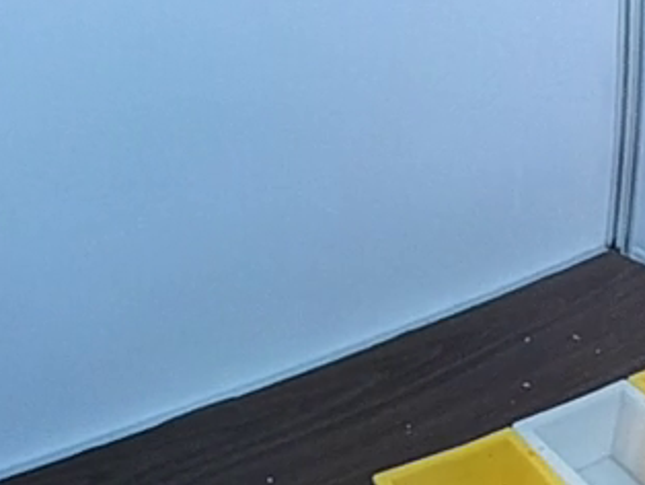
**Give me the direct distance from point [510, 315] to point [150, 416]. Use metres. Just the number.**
0.436

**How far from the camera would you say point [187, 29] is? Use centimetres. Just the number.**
60.1

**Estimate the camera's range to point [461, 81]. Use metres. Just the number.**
0.763

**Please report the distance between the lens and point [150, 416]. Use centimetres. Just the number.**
70.1

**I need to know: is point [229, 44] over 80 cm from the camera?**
No

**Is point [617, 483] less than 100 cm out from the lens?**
Yes

